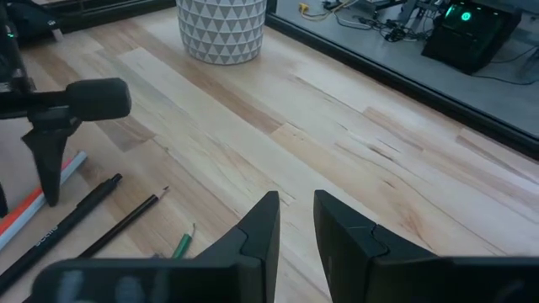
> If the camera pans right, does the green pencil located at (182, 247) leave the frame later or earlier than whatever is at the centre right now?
earlier
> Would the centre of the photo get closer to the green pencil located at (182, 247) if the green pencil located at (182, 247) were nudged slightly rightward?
yes
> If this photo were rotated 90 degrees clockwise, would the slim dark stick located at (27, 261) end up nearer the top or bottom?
top
